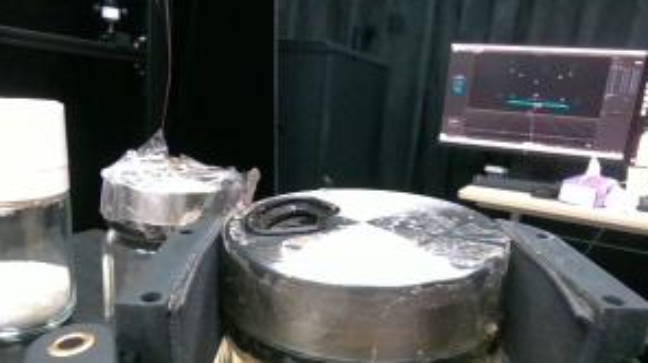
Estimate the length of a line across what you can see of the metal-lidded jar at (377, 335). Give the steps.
Real size ~ 4.5 cm
Opposite edges: (229, 333), (501, 338)
Size in the image = sqrt((501 - 229)**2 + (338 - 333)**2) = 272 px
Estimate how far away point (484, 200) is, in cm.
138.8
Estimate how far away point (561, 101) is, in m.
1.584
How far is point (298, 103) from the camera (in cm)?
156.5
